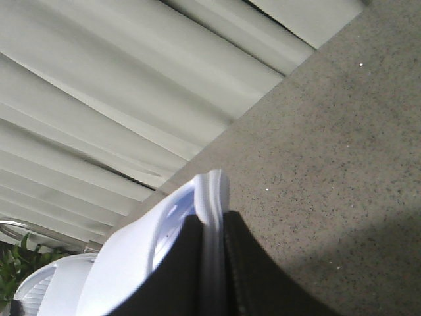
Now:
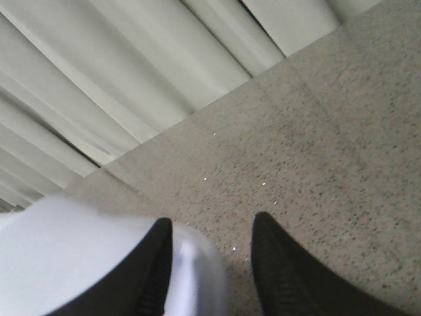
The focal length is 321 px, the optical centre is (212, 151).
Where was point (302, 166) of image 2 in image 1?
[369, 164]
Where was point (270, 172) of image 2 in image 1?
[336, 174]
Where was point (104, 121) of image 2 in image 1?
[150, 149]
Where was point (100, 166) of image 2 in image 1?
[155, 189]
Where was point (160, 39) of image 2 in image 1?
[188, 63]
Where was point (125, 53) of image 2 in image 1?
[158, 84]
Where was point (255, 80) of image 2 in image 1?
[289, 79]
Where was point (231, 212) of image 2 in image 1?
[307, 221]
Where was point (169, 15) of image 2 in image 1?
[193, 40]
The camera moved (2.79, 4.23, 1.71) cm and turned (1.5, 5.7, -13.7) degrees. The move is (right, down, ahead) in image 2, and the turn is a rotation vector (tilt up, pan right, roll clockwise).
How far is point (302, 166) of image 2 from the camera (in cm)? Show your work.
Same point in image 1: (369, 164)
Lens distortion: small
Corrected for the turn = (369, 164) rotated by (-1.5, -5.7, 13.7) degrees = (324, 203)
Disparity in y = 203 − 166 = 37 px
Pixels from centre = 203 − 151 = 52 px
Depth = (focal length × move down − pixels from centre × move ahead) ÷ disparity = (321 × 4.23 − 52 × 1.71) ÷ 37 = (1357.83 − 88.92) ÷ 37 = 1268.91 ÷ 37 = 34.3 cm
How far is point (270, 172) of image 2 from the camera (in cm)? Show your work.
Same point in image 1: (336, 174)
Lens distortion: small
Corrected for the turn = (336, 174) rotated by (-1.5, -5.7, 13.7) degrees = (292, 206)
Disparity in y = 206 − 172 = 34 px
Pixels from centre = 206 − 151 = 55 px
Depth = (focal length × move down − pixels from centre × move ahead) ÷ disparity = (321 × 4.23 − 55 × 1.71) ÷ 34 = (1357.83 − 94.05) ÷ 34 = 1263.78 ÷ 34 = 37.2 cm
